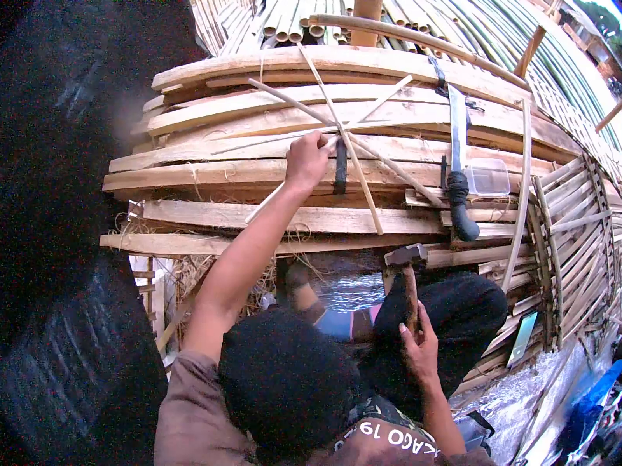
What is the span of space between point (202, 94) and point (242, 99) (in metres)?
0.172

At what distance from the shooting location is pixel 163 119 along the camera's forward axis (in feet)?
1.528

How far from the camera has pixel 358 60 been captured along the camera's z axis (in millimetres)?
448

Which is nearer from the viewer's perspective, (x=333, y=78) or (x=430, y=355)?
(x=430, y=355)

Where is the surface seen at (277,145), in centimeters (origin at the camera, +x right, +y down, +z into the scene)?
(-7.0, -17.9, 46.3)

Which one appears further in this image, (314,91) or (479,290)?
(314,91)

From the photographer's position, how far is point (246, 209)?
1.625ft

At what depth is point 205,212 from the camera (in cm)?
49.3

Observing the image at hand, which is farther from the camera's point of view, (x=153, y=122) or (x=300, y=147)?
(x=153, y=122)

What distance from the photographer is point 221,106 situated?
0.461m

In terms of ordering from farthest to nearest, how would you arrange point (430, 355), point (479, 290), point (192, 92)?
point (192, 92) → point (479, 290) → point (430, 355)

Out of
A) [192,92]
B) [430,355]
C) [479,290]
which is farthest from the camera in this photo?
[192,92]

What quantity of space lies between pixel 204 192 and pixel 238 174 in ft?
0.314

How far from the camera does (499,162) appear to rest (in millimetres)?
384

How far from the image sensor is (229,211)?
1.617 ft

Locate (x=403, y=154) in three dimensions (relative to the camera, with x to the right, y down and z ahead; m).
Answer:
(0.188, -0.161, 0.444)

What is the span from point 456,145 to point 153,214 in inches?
28.66

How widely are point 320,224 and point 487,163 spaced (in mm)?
392

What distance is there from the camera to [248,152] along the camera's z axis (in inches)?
18.27

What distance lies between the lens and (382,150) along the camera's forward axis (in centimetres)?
44.6

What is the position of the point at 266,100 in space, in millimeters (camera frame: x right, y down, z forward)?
(-99, -287, 455)

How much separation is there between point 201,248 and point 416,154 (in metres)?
0.516

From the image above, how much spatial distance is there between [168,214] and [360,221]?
1.456 ft
